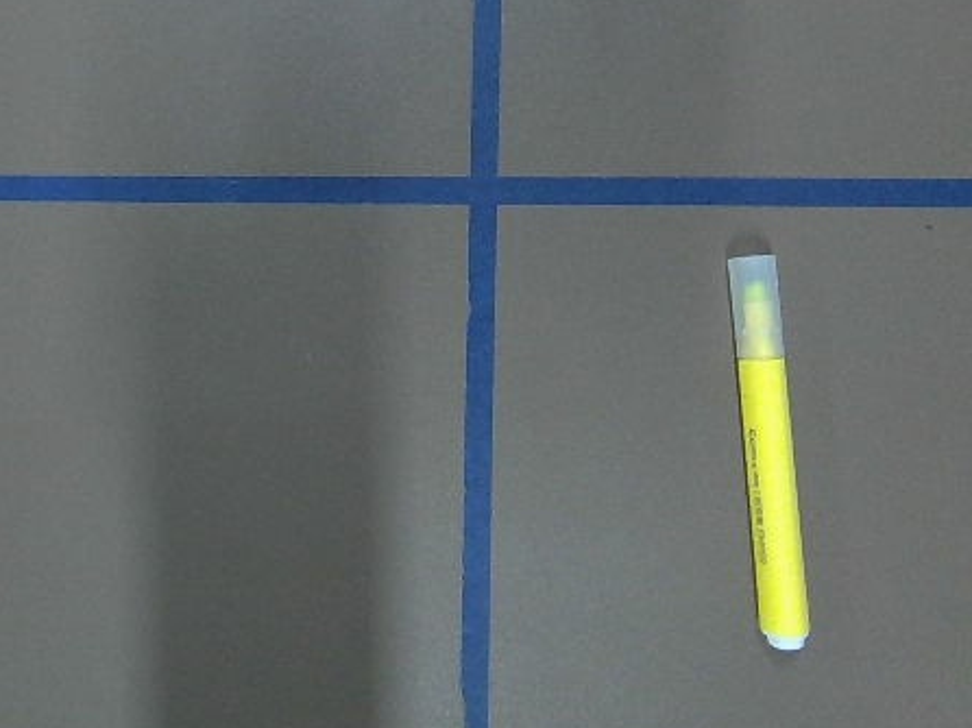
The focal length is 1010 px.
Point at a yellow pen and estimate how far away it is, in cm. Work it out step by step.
Location: (776, 550)
Edge pixels: (751, 255), (786, 650)
Span in pixels = √((786 - 751)² + (650 - 255)²) = 397 px
True span ≈ 13.4 cm
Distance = focal length × true span / span in pixels = 1010 × 13.4 / 397 = 34.1 cm
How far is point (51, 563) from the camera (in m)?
0.385
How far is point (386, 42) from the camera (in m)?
0.375
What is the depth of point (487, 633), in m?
0.364
